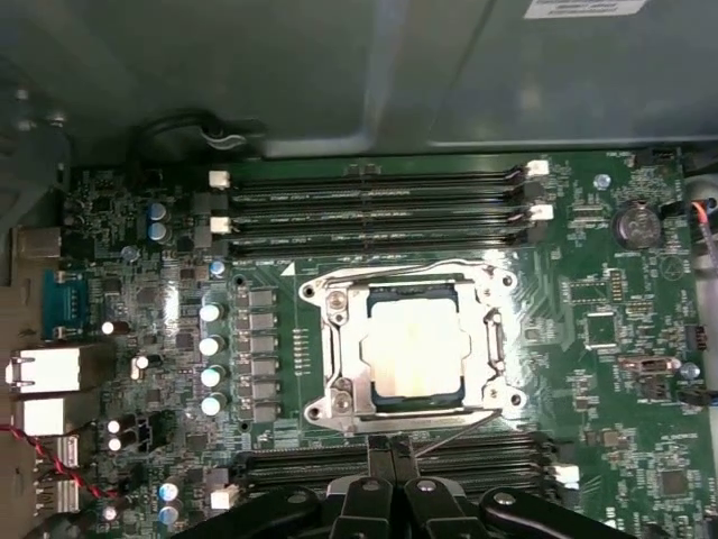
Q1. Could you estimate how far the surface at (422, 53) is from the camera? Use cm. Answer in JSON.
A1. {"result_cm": 13.4}

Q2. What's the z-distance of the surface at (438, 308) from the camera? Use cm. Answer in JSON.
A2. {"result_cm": 20.1}

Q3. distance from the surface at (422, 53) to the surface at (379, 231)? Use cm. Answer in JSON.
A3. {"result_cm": 8.9}

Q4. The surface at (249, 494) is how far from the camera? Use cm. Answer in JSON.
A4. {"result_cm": 19.2}

